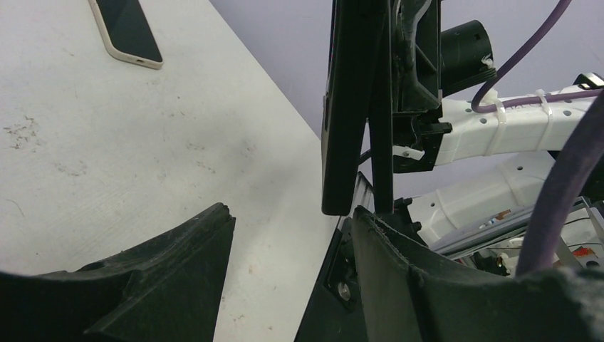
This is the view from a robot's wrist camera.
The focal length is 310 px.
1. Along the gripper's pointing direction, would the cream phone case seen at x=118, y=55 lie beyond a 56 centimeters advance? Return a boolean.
False
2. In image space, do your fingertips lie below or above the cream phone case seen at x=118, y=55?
In the image, the fingertips are below the cream phone case seen at x=118, y=55.
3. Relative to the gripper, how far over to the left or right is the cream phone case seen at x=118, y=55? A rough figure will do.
It's 23 centimeters to the left.
